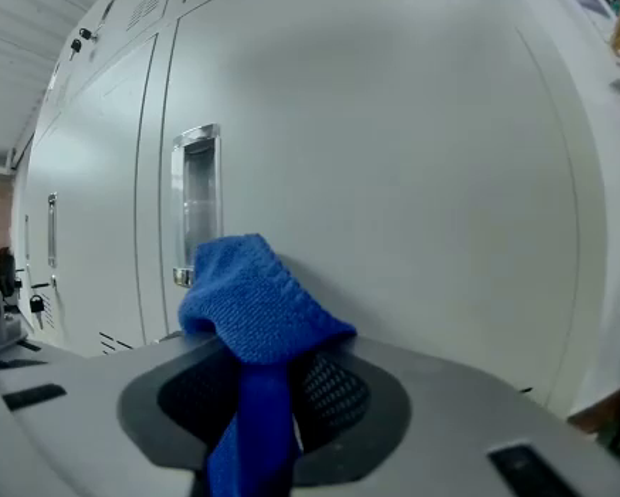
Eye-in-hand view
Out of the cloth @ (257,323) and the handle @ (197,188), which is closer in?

the cloth

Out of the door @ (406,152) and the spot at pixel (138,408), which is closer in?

the spot at pixel (138,408)

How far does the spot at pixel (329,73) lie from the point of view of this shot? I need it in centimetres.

10 centimetres

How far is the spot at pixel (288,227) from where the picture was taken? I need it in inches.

4 inches

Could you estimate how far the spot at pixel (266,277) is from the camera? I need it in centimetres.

8 centimetres

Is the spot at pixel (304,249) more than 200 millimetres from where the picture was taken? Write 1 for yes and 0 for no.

0

